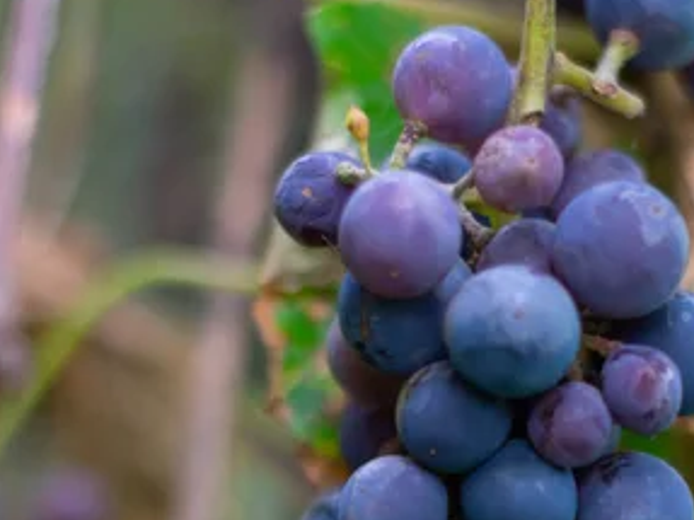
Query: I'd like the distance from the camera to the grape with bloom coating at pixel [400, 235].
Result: 259 millimeters
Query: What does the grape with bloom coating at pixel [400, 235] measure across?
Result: 13 millimeters
